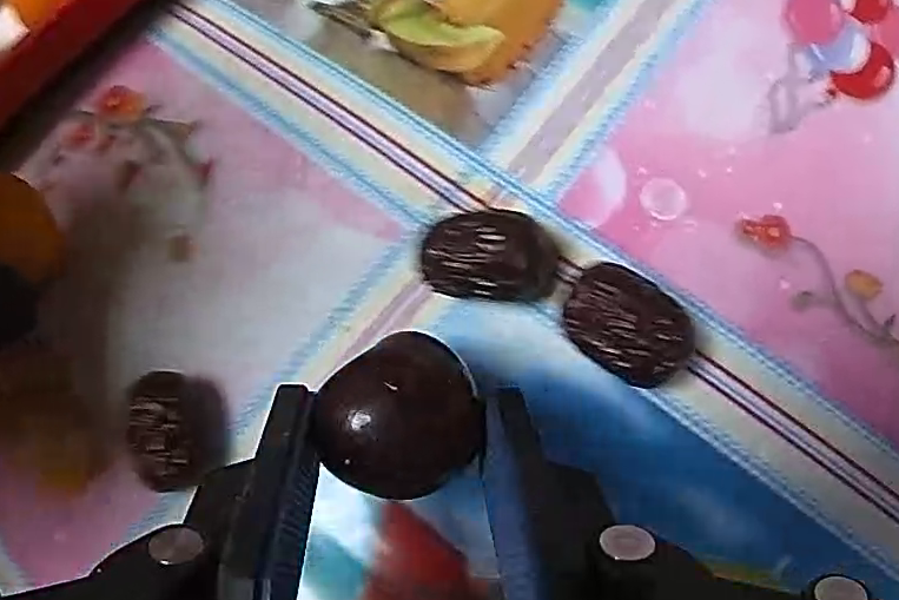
How far away does the smooth dark plum near (400, 432) sit from the point where this was shot? Use centimetres. about 11.0 centimeters
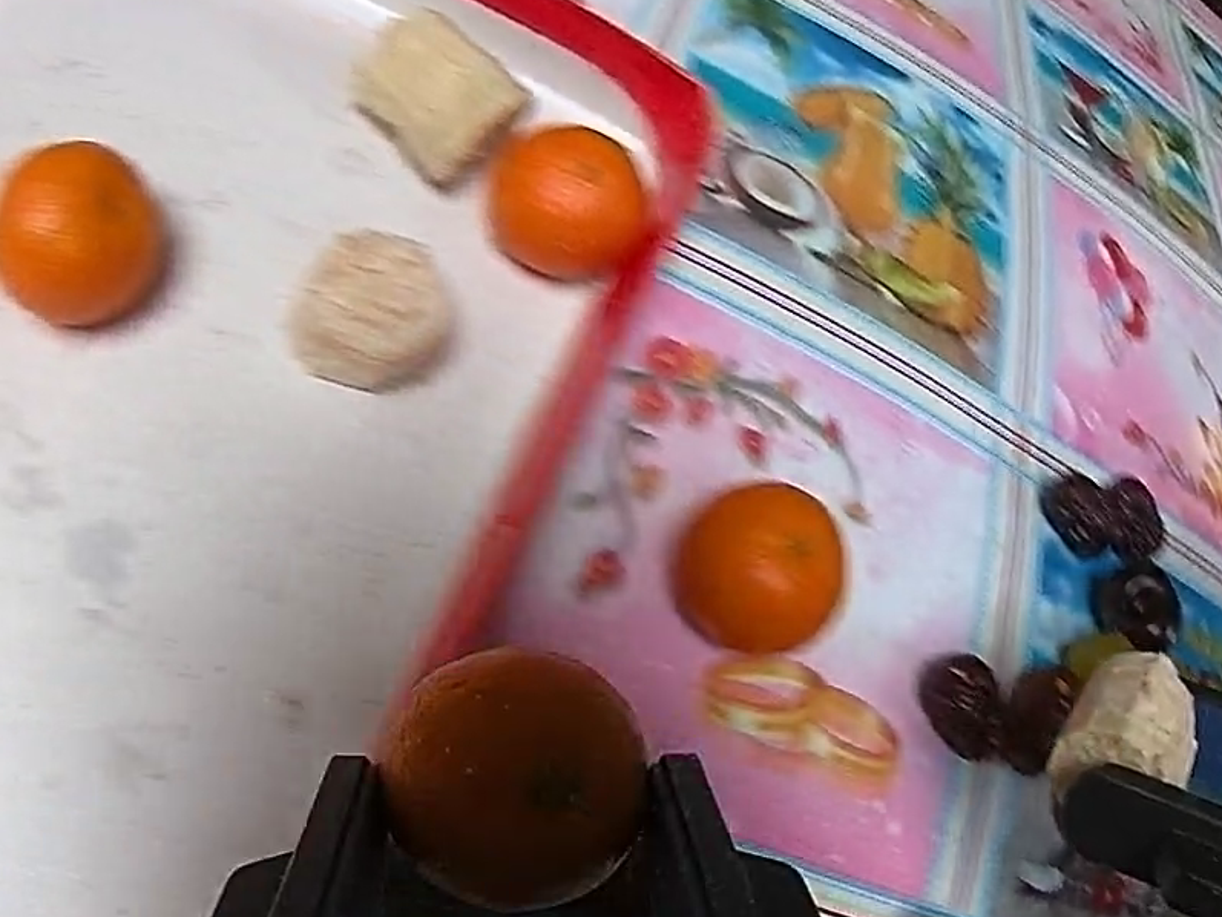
How far away does the red tray near (545, 454) sit from the point where this was shot? Use centimetres. about 18.1 centimeters
